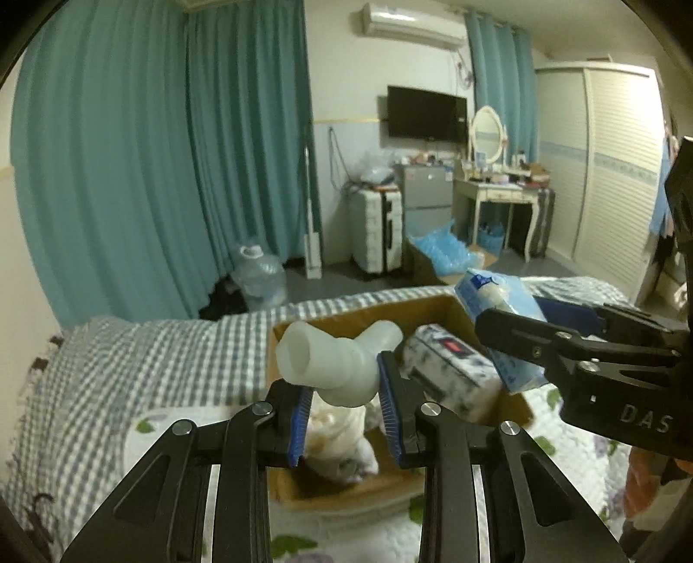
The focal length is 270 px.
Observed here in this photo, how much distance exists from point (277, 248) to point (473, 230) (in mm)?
1594

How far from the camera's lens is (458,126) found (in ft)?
5.888

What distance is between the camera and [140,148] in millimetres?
867

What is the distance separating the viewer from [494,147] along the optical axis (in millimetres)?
1876

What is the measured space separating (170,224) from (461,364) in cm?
157.0

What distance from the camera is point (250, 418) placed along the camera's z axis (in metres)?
0.072

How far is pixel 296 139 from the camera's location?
181.0cm

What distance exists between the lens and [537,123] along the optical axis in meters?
1.782

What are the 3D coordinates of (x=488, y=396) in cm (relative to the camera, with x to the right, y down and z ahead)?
(12.6, 9.4, 19.8)

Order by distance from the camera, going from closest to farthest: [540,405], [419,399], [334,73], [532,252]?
[419,399], [540,405], [334,73], [532,252]

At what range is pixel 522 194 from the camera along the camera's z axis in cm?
176.6

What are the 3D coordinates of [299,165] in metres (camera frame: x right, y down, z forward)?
(-0.373, -0.972, 1.900)

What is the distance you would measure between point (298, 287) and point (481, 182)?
5.369 ft

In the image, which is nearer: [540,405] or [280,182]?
[540,405]

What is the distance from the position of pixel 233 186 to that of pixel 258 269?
2.810 ft

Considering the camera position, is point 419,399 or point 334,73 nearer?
point 419,399

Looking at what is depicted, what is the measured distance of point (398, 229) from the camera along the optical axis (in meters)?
1.810
